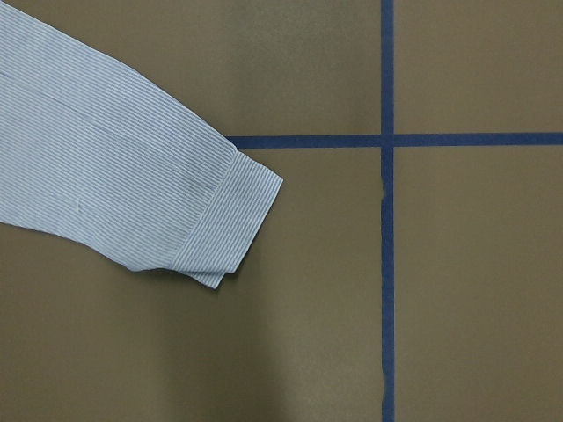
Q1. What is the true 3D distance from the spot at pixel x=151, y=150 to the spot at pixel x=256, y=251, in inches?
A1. 4.6

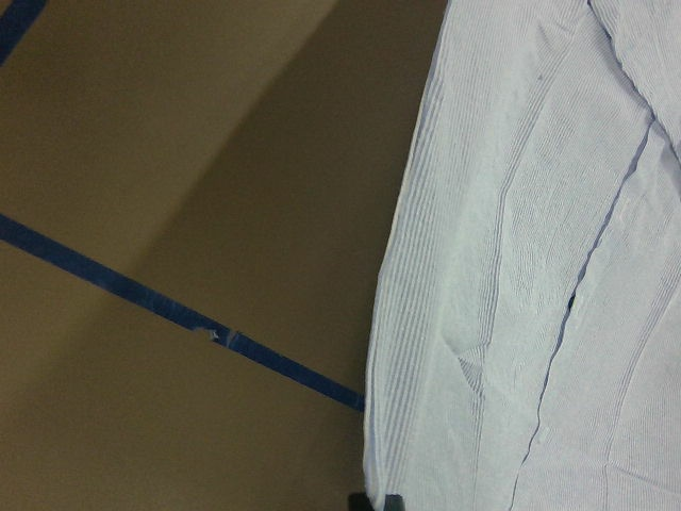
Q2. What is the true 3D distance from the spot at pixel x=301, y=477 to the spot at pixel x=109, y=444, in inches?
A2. 4.5

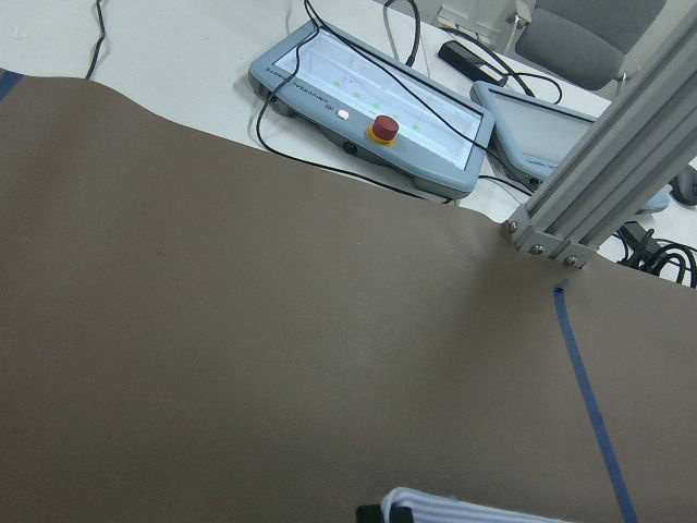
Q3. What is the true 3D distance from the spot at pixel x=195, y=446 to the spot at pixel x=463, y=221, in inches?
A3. 10.4

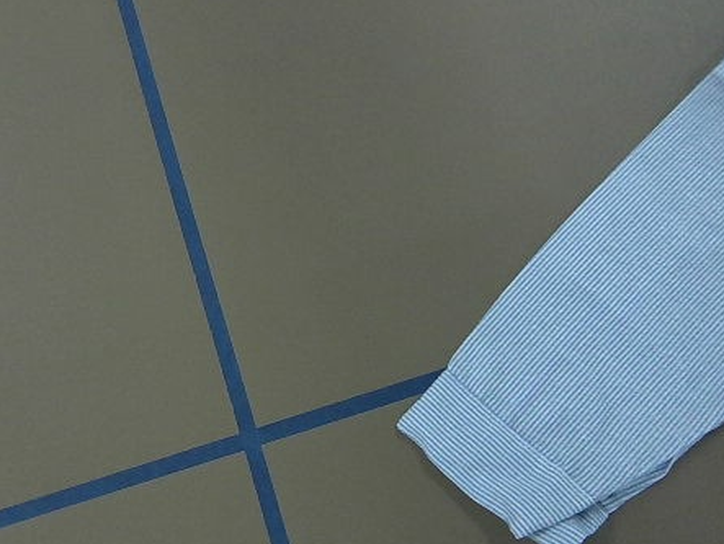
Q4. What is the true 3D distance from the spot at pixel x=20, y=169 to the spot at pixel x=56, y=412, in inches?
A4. 6.1

